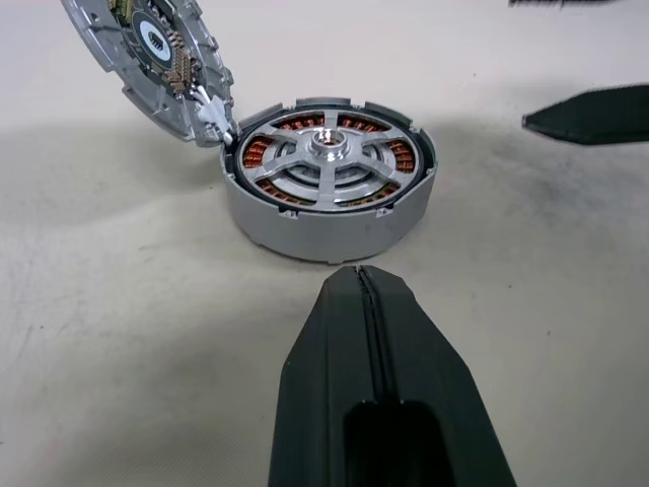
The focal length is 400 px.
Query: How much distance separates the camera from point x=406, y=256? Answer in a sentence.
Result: Along the camera's viewing axis, point x=406, y=256 is 17.2 cm out.
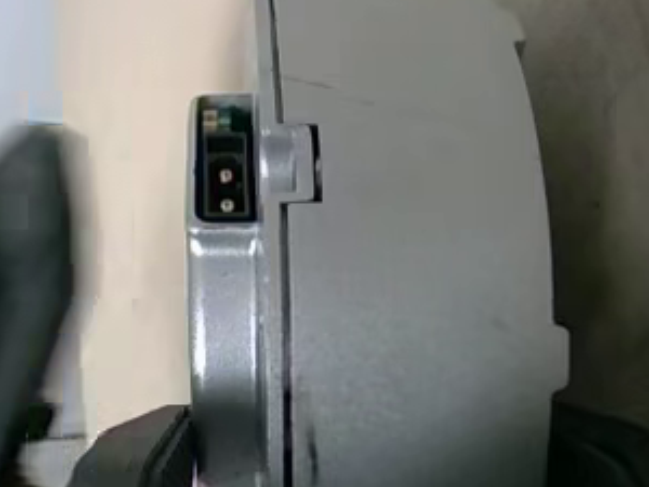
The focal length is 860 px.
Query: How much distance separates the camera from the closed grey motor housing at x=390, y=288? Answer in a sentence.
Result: Along the camera's viewing axis, the closed grey motor housing at x=390, y=288 is 8.1 cm out.
